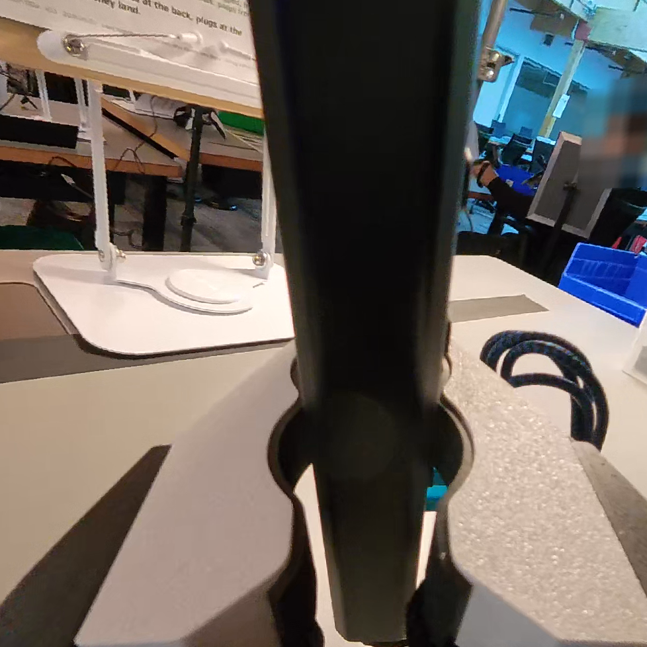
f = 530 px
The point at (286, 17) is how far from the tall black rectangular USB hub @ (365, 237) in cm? approximately 2.4 cm
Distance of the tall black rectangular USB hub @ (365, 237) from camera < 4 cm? no
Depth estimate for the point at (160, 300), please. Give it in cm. approximately 43.8 cm
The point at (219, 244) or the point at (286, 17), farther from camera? the point at (219, 244)
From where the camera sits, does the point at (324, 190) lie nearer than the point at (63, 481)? yes
